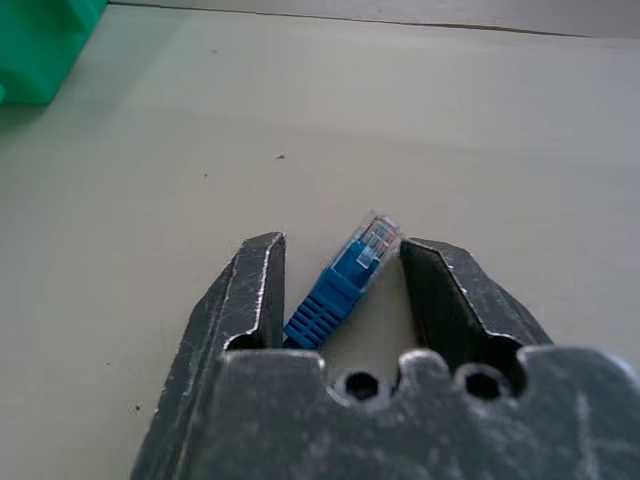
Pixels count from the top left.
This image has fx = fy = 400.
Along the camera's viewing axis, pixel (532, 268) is 0.104 meters out.
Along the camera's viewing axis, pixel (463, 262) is 0.079 meters out.
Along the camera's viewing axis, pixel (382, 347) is 0.098 meters out.
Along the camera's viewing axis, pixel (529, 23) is 0.152 meters out.
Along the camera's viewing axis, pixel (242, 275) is 0.074 meters out.
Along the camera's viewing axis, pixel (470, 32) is 0.154 meters out.
